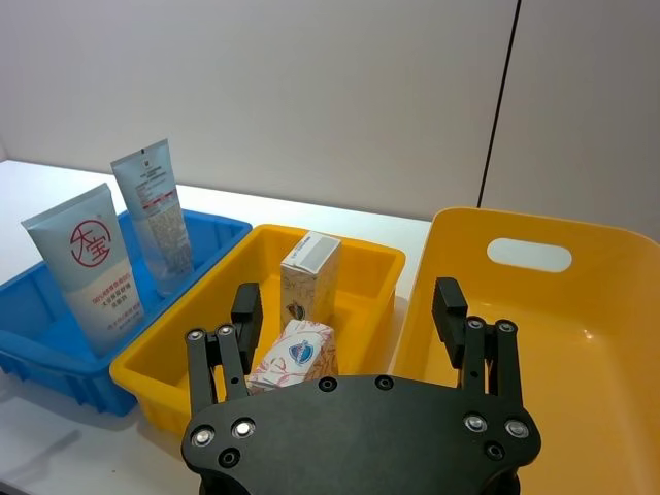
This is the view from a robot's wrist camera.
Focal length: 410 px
Estimate the camera's range to the point at (382, 17). (Unit: centimetres) A rough figure will do. Write numbers in words. Answer: fifty centimetres
Report the depth value at the point at (46, 467). (Unit: centimetres) A rough figure will do. Write numbers in words. Answer: thirty-two centimetres
What depth does the camera see the point at (362, 199) at (centimetres)? A rough figure will do. Write numbers in words. Answer: sixty-five centimetres
Using depth, how far is the point at (77, 36) from the point at (422, 380) (centimetres)? A rough figure will do. Write numbers in words. Answer: seventy-one centimetres
How far is the point at (282, 468) located from the point at (46, 467) (centimetres)? A rough figure will do. Write numbers in words. Answer: thirty-three centimetres
Calculate the distance from the point at (362, 199) to the point at (459, 17). (Unit: centimetres) A rough figure will do. Write numbers in words. Answer: twenty-eight centimetres
Depth ordering question: the point at (282, 468) in front of the point at (422, 380) relative to the camera? Answer: yes
